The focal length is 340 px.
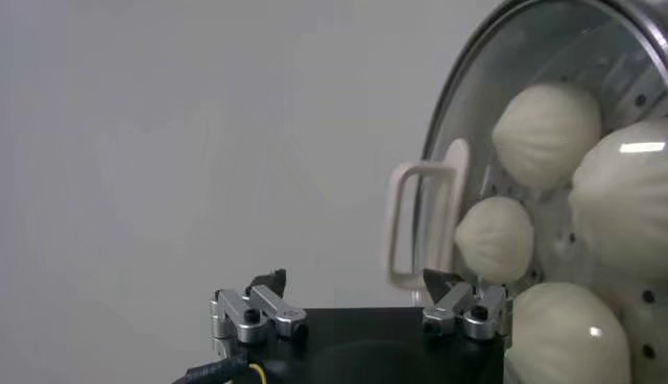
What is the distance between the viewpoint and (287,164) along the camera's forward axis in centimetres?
53.4

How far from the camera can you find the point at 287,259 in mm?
541

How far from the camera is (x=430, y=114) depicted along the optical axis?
1.792 ft

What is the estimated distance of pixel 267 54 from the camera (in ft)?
1.72

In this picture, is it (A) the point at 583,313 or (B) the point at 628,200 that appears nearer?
(B) the point at 628,200

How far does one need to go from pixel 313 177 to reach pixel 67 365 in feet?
1.60

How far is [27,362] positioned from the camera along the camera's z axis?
533mm

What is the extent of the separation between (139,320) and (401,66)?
57.6cm

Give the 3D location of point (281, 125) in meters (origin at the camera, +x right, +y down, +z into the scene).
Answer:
(-0.087, -0.107, 0.531)

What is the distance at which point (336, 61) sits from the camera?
0.53 meters

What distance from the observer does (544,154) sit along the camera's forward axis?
0.756 feet

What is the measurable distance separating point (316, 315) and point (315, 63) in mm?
443

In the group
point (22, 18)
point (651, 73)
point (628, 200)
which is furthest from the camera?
point (22, 18)

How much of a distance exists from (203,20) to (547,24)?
0.47 meters

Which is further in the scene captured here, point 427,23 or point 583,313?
point 427,23

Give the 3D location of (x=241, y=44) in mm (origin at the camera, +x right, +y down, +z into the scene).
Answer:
(-146, -229, 519)

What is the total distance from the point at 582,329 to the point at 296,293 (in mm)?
414

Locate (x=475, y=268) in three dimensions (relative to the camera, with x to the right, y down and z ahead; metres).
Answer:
(0.124, 0.066, 0.307)

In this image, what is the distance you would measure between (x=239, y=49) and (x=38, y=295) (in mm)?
494

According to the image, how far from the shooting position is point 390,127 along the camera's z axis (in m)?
0.54

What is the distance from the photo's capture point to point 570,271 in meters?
0.24

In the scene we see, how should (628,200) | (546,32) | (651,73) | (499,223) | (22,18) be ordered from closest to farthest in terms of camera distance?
(628,200)
(651,73)
(546,32)
(499,223)
(22,18)
